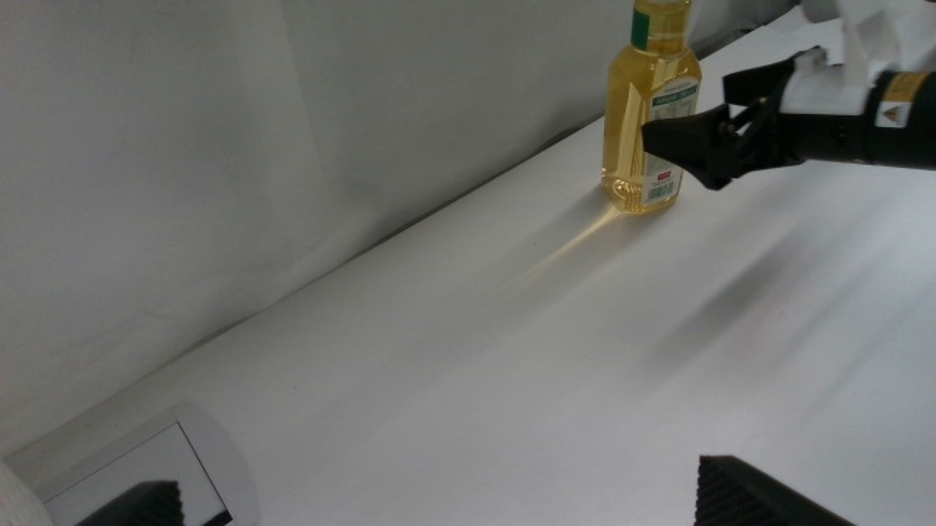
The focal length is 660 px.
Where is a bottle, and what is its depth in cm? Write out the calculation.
Location: (654, 72)
Opposite edges: (607, 102), (693, 109)
Size in the image = sqrt((693 - 607)^2 + (109 - 102)^2) = 86 px
Real size ≈ 6.3 cm
Distance from the camera = focal length * real size / size in the image = 660 * 6.3 / 86 = 48.3 cm
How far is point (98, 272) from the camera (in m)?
0.405
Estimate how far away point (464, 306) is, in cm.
51.2
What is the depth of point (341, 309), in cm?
53.2
